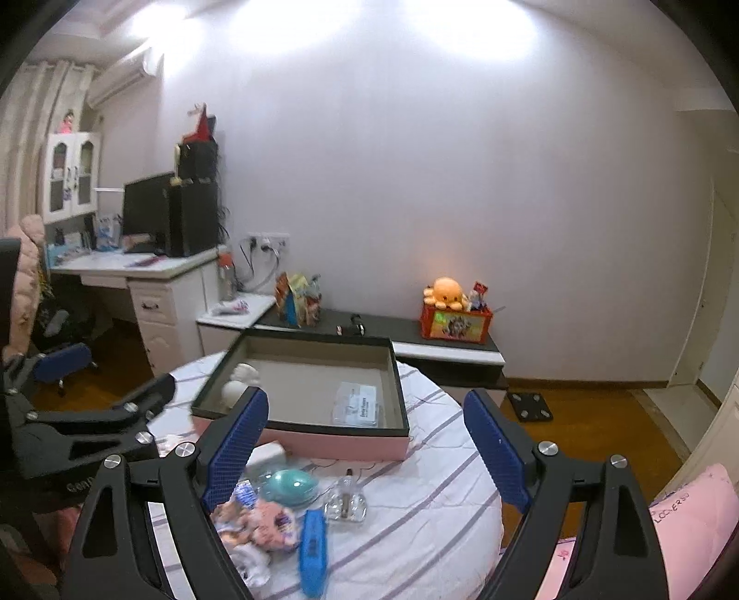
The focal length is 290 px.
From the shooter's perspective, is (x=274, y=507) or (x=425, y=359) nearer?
(x=274, y=507)

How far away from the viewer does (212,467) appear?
6.4 centimetres

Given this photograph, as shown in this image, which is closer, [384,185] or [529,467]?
[529,467]

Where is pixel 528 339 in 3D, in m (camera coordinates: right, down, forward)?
(0.978, 0.133, 1.491)

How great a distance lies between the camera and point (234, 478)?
2.95 inches

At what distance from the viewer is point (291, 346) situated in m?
0.52

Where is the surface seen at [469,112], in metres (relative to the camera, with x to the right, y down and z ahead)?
(0.519, -1.004, 1.067)

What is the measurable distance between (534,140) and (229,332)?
5.925 feet

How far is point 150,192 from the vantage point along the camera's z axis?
1188 mm

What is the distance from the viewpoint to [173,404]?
14.11 inches

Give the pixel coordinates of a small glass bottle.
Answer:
[347, 500]

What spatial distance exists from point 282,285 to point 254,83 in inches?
46.04

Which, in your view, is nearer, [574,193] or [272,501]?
[272,501]

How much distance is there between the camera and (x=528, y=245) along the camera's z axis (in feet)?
4.24

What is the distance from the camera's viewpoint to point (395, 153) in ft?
3.93

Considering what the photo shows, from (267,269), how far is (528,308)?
1.47 meters

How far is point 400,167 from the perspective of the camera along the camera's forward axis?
4.011 feet

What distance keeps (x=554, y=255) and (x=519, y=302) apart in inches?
13.60
